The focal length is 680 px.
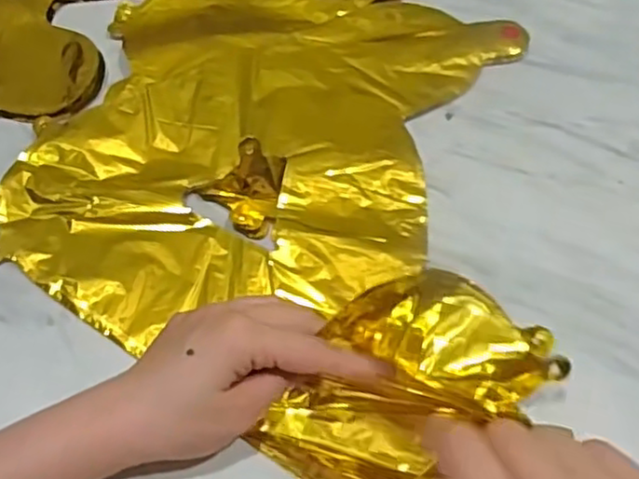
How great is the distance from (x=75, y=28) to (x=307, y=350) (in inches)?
14.03

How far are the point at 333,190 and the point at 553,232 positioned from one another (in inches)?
5.60

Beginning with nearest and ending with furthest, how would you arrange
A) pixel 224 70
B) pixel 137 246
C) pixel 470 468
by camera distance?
pixel 470 468
pixel 137 246
pixel 224 70

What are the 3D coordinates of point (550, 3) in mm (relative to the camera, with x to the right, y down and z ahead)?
(183, -194, 589)

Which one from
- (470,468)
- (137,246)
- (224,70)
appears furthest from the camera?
(224,70)

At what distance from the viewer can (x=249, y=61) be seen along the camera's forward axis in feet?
1.695

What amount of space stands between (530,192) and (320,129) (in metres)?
0.147

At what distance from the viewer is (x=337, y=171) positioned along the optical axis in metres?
0.472

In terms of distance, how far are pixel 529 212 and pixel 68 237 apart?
30.7 centimetres

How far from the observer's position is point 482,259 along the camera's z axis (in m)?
0.454

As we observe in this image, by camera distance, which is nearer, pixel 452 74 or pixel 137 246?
pixel 137 246

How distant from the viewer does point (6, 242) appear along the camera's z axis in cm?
42.2

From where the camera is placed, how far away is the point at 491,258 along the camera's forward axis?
455 mm

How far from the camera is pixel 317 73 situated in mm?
519

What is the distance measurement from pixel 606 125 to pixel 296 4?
249 millimetres

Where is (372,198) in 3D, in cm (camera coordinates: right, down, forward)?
(3.2, -2.8, 46.6)

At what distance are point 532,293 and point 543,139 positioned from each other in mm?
128

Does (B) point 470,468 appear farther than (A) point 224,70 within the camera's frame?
No

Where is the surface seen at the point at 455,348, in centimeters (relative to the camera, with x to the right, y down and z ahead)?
(6.9, 5.8, 38.3)

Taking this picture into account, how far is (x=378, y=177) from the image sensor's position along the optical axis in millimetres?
472

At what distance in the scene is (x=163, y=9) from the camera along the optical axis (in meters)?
0.540

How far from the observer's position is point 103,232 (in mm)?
433
